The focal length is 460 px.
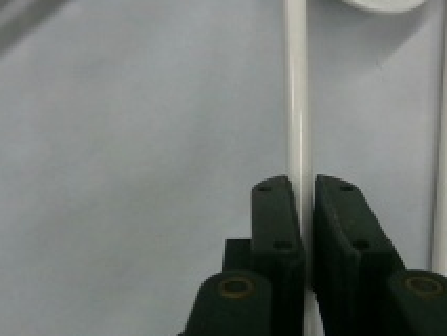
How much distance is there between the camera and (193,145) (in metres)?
0.145

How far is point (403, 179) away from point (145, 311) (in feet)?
0.299

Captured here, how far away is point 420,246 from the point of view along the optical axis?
0.140 meters

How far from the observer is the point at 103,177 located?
0.144m

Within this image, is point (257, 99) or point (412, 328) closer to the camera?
point (412, 328)

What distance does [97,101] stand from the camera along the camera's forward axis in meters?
0.147

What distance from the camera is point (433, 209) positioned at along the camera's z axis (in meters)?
0.142

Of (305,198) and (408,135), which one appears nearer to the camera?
(305,198)

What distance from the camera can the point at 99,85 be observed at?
0.484 ft

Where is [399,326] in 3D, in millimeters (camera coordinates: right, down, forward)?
(25, 23, 63)

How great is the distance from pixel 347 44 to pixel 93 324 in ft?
0.390

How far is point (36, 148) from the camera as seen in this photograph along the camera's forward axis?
5.74 inches

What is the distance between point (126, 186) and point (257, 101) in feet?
0.159

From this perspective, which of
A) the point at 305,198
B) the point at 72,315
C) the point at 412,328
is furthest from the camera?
the point at 72,315

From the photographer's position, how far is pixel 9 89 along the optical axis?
148 millimetres

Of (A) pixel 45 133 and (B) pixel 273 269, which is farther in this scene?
(A) pixel 45 133

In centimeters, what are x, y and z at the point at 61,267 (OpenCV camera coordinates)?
(-4.9, 3.0, 14.2)

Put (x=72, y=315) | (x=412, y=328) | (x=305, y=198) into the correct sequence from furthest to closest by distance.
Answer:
1. (x=72, y=315)
2. (x=305, y=198)
3. (x=412, y=328)

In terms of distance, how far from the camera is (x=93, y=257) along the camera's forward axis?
0.142 metres

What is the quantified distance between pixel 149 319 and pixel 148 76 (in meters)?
0.076

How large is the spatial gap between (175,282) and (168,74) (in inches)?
2.56

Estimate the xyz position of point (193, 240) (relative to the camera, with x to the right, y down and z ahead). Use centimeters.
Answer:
(-0.9, 2.3, 14.2)

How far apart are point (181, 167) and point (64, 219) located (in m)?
0.039
